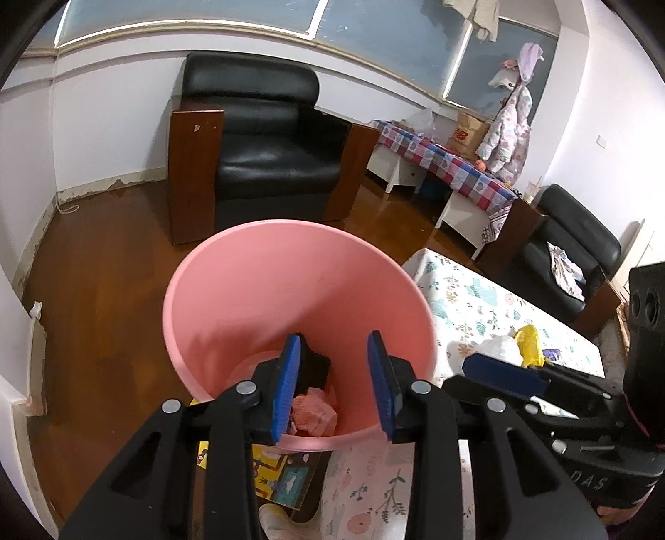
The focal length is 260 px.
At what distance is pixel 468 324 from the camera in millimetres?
290

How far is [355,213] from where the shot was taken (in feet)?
5.013

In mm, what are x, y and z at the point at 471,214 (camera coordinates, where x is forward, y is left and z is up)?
(1496, -915, 395)

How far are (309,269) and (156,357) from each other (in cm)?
59.0

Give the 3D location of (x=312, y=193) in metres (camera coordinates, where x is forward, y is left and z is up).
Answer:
(1.114, 0.096, 0.359)

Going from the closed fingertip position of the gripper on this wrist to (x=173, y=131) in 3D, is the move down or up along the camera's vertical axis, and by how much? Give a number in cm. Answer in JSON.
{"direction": "up", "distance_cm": 48.6}

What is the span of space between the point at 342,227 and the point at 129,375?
1.185 meters

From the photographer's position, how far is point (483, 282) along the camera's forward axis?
355mm

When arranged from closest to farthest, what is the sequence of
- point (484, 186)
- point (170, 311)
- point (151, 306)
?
1. point (170, 311)
2. point (151, 306)
3. point (484, 186)

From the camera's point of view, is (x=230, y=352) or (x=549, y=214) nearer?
(x=230, y=352)

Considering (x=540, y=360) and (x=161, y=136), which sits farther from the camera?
(x=161, y=136)

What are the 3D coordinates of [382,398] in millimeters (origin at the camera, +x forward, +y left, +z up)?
(82, -18, -44)

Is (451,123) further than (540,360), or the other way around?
(451,123)

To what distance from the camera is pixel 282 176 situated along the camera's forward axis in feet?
3.106

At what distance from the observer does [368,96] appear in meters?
1.651

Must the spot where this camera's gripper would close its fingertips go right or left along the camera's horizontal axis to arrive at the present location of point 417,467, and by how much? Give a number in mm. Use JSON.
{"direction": "right", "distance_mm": 22}

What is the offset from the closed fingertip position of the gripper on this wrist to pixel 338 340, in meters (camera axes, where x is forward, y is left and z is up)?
(0.210, -0.006, -0.057)

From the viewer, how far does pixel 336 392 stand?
35.0cm

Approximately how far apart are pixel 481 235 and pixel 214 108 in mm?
1587

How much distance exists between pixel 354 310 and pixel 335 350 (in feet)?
0.257

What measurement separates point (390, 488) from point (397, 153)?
205.5 cm

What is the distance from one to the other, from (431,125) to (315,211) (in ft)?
4.221

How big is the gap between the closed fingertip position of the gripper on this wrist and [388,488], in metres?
0.129

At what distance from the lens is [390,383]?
0.269 feet

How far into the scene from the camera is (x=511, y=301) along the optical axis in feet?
1.141

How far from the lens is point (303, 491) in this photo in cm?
25.1

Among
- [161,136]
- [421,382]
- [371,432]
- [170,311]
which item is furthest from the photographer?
[161,136]
